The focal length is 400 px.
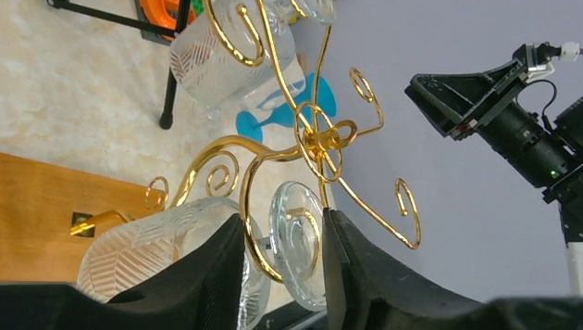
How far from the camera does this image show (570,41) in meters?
0.751

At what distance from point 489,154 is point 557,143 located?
38.9 centimetres

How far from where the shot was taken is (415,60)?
0.919 m

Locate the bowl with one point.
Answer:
(157, 250)

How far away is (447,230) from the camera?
0.877 meters

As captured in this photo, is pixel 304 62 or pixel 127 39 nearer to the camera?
pixel 127 39

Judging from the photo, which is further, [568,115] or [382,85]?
[382,85]

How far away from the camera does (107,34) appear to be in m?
0.551

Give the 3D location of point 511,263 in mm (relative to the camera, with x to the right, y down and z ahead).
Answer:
(445, 200, 807)

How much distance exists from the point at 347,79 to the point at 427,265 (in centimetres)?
48.7

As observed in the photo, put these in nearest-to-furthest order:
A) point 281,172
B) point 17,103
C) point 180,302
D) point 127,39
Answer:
1. point 180,302
2. point 17,103
3. point 127,39
4. point 281,172

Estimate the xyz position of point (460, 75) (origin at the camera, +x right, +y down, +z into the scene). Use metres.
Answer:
(0.206, -0.109, 0.489)

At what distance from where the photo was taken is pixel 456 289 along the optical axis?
0.863m

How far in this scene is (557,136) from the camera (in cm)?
45.8

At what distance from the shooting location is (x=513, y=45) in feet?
2.652

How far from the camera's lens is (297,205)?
171mm

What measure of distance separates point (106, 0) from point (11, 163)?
0.976 feet

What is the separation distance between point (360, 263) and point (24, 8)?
53.5cm
